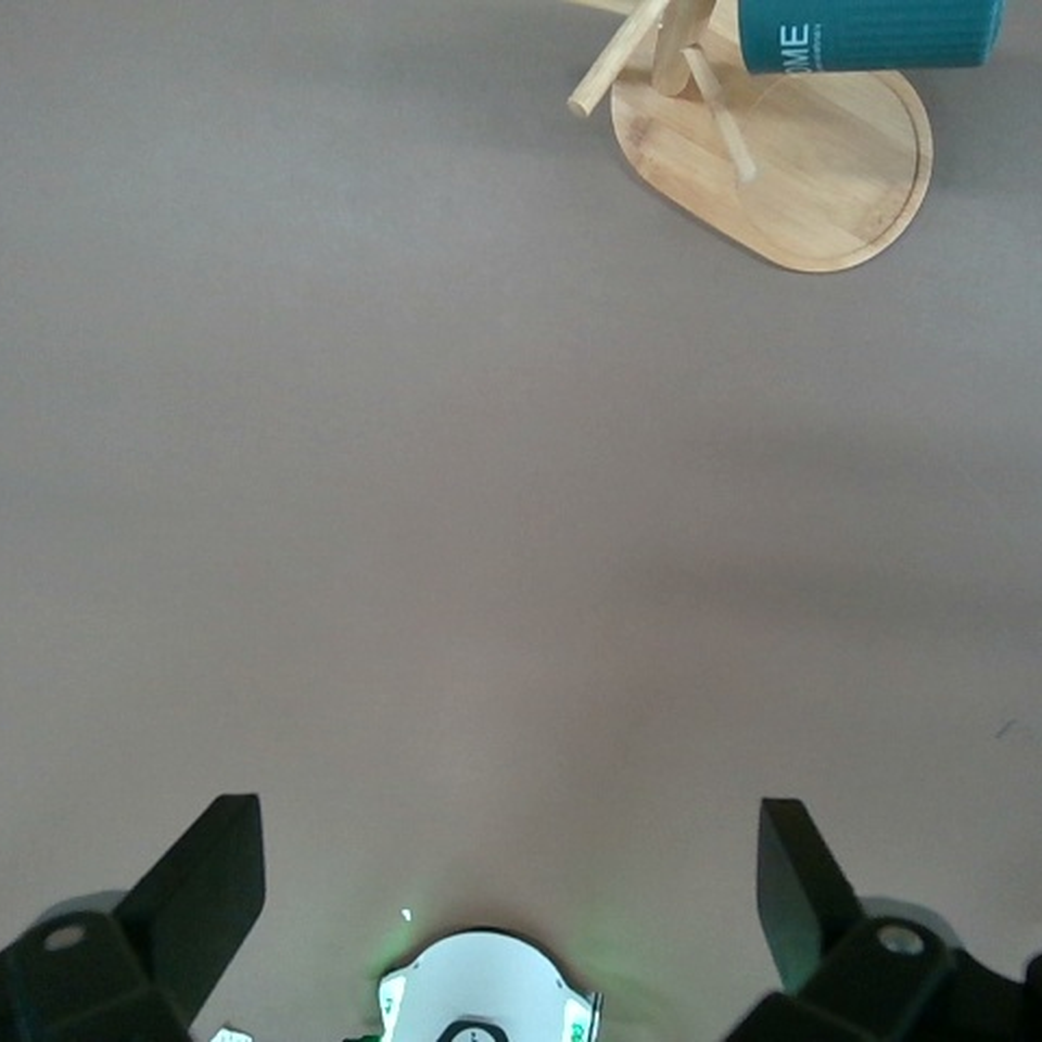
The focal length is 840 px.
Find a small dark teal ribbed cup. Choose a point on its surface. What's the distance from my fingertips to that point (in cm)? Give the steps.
Where the fingertips would meet: pixel (509, 848), depth ~ 16.4 cm
Small dark teal ribbed cup: pixel (784, 33), depth ~ 34.3 cm
Ahead = object depth - fingertip depth = 34.3 - 16.4 = 17.9 cm
Right of the fingertips ~ 10.2 cm
Down from the fingertips ~ -26.6 cm
Straight-line distance = sqrt(ahead**2 + right**2 + down**2) = sqrt(17.9**2 + 10.2**2 + (-26.6)**2) = 33.6 cm
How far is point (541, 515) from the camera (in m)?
0.631
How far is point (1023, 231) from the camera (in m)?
0.564
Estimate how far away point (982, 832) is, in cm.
68.5
